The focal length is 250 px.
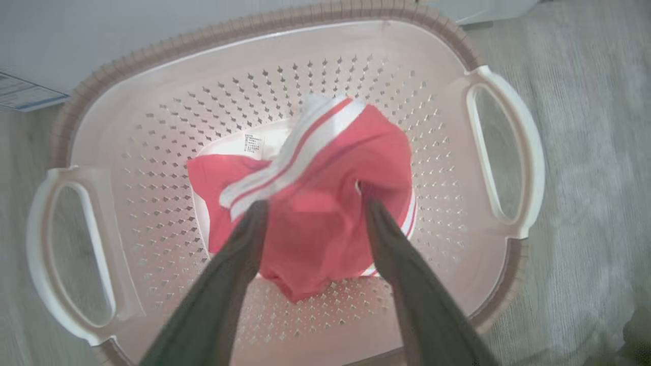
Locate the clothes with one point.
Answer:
(326,229)

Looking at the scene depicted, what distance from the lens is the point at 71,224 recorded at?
217 mm

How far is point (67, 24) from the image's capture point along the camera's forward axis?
17.9cm

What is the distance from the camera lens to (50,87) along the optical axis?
171mm

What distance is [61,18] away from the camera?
0.175 m

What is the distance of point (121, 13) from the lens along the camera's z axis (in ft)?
0.606
